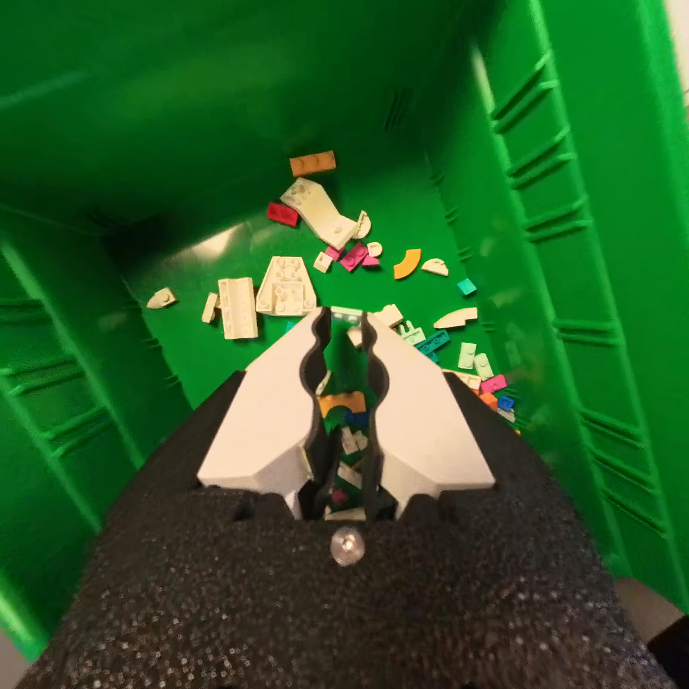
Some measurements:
(1) How far does the small pale mint plate at (346, 314) lie from the point of view of this shot, in inches? Format: JSON
Solution: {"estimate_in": 6.0}
(2) Find how much deeper the white long brick at (238, 307) is than the green bin at (559, 261) in this image. Report lengths in inches. Format: JSON
Solution: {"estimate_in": 1.5}
(3) Checking: how far is the white wedge plate at (287, 287) from the white long brick at (238, 307), in inches? Format: JSON
Solution: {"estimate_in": 1.1}
(4) Do you think the spot at pixel (172, 160) or the spot at pixel (607, 155) is closer to the camera? Format: JSON
Solution: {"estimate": "spot at pixel (607, 155)"}
(5) If I'm looking through this camera, how far away is the spot at pixel (184, 358), in inches? Format: JSON
Solution: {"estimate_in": 6.5}
